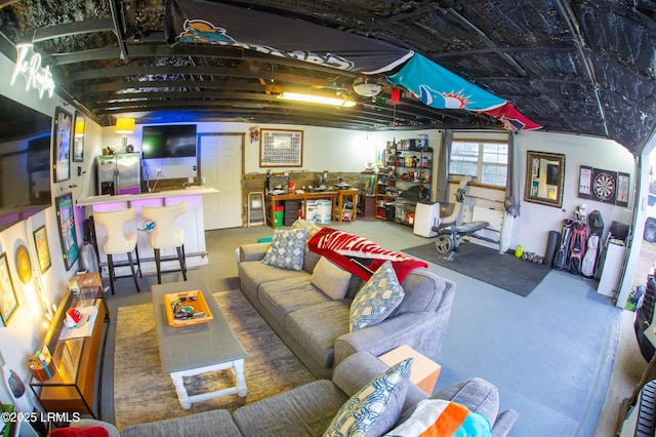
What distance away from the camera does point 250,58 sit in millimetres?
3203

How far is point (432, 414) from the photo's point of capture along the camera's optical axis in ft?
4.79

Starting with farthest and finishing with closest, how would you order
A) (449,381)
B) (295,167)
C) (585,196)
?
(295,167)
(585,196)
(449,381)

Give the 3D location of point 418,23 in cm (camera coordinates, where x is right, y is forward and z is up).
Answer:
(60, 231, 129)

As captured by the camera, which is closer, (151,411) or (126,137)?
(151,411)

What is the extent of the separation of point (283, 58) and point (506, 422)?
318 centimetres

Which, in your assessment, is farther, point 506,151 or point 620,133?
point 506,151

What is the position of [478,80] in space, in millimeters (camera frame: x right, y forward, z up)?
(1508, 3498, 1384)

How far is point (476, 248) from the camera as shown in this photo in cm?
705

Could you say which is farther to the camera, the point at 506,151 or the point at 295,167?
the point at 295,167

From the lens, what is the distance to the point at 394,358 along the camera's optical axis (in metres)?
2.47

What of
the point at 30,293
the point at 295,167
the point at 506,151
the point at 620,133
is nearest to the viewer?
the point at 30,293

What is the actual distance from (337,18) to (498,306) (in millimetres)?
3921

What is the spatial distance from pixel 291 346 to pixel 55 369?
178cm

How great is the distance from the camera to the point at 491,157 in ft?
23.7

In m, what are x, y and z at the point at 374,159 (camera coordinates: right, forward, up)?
(1.33, 9.90, 1.67)

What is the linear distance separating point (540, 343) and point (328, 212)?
5673mm

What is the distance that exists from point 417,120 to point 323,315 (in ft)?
20.2

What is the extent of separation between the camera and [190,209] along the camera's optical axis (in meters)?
5.37

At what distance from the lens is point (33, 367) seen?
7.43 ft

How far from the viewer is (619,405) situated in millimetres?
2848

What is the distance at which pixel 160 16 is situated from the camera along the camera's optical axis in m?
2.50

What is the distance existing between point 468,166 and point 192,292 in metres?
6.39
